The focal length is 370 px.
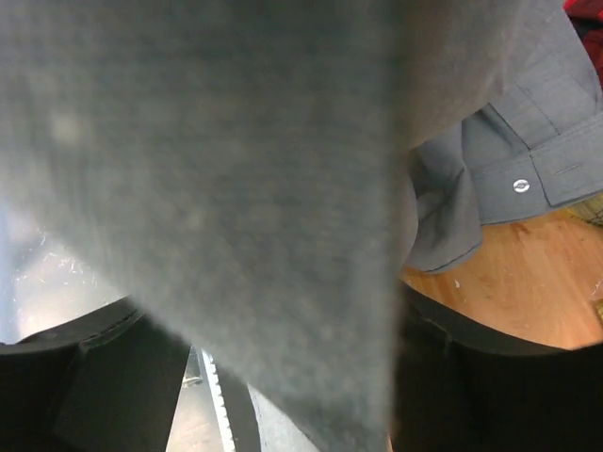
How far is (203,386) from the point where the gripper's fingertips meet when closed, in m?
0.30

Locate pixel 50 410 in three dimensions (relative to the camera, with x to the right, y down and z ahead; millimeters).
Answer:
(-41, 31, 60)

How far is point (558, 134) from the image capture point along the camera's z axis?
0.944ft

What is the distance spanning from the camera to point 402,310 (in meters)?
0.10

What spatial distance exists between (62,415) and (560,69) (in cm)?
37.3

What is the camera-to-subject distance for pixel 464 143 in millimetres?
330

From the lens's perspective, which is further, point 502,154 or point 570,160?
point 502,154

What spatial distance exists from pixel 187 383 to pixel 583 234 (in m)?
0.41

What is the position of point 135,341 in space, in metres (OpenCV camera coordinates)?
(-0.040, 0.029, 0.089)

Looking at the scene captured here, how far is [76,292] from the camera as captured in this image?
1.592 feet

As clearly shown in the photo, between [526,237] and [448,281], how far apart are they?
73 mm

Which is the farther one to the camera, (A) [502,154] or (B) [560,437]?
(A) [502,154]

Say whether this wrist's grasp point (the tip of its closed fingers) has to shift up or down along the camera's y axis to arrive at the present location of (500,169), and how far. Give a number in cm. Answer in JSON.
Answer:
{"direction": "up", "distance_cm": 6.7}

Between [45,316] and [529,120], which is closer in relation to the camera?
[529,120]

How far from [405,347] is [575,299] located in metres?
0.27

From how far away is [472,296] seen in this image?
0.32 meters

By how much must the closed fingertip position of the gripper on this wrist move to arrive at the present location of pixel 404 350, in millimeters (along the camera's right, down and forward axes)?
(34, 14, -53)

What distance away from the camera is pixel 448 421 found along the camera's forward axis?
0.231ft

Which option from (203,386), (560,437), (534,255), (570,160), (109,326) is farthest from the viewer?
(203,386)

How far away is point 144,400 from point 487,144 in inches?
12.91

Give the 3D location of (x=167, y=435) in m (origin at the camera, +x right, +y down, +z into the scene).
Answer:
(-0.040, 0.065, 0.111)

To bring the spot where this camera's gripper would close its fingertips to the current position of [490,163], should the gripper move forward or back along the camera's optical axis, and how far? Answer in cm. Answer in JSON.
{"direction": "forward", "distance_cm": 16.9}

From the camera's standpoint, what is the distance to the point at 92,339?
0.07m

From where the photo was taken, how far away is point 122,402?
83 mm

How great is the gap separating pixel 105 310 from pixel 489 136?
1.081 feet

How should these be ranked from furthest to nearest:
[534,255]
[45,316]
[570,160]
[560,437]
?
[45,316], [534,255], [570,160], [560,437]

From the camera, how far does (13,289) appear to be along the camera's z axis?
53.4 centimetres
